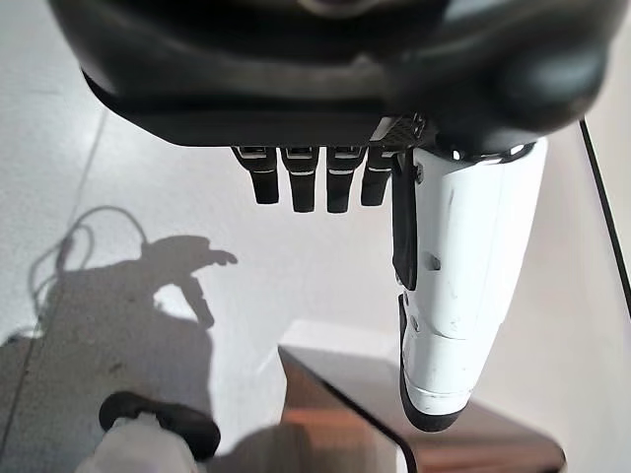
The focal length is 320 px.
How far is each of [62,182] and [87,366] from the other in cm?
29.0

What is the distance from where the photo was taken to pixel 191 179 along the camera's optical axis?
0.61 m

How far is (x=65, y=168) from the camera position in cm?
52.2

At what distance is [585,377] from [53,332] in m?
1.54

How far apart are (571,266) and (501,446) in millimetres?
1143

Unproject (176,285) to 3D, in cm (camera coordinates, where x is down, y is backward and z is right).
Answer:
(9.3, -56.3, -25.6)

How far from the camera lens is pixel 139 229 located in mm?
554

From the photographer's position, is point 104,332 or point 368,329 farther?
point 368,329

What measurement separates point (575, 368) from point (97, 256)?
1.46 m

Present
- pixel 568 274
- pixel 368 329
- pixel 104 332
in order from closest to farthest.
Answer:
pixel 104 332 < pixel 368 329 < pixel 568 274

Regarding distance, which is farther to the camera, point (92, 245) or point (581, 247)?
point (581, 247)

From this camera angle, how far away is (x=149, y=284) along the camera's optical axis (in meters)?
0.54

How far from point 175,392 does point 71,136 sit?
18.06 inches

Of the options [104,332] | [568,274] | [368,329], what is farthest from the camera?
[568,274]

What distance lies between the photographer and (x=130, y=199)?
556mm

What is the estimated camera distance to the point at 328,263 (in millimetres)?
710

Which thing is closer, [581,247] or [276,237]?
[276,237]

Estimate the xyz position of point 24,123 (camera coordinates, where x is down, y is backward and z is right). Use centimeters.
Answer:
(-17.3, -50.9, -47.5)

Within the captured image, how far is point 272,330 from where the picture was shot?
0.62 metres

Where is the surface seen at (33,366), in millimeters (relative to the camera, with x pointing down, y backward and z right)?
(191, -457, -413)

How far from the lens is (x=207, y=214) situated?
0.61 m

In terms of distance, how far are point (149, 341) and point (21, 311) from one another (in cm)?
17.6

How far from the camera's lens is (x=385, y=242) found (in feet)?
2.59
